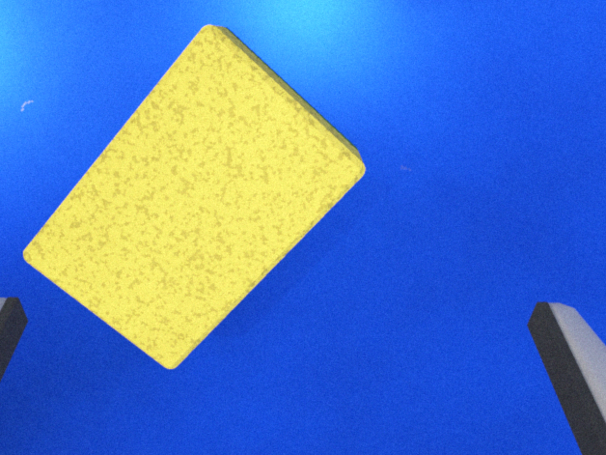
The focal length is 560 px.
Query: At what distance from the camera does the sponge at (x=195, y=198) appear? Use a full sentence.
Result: The depth of the sponge at (x=195, y=198) is 0.182 m.
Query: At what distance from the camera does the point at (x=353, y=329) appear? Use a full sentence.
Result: The depth of the point at (x=353, y=329) is 0.230 m.
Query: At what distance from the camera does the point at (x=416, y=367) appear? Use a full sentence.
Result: The depth of the point at (x=416, y=367) is 0.235 m.
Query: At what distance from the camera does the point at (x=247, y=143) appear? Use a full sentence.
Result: The depth of the point at (x=247, y=143) is 0.176 m.
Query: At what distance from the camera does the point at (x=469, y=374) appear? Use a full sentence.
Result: The depth of the point at (x=469, y=374) is 0.235 m.
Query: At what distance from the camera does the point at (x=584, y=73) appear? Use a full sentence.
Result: The depth of the point at (x=584, y=73) is 0.196 m.
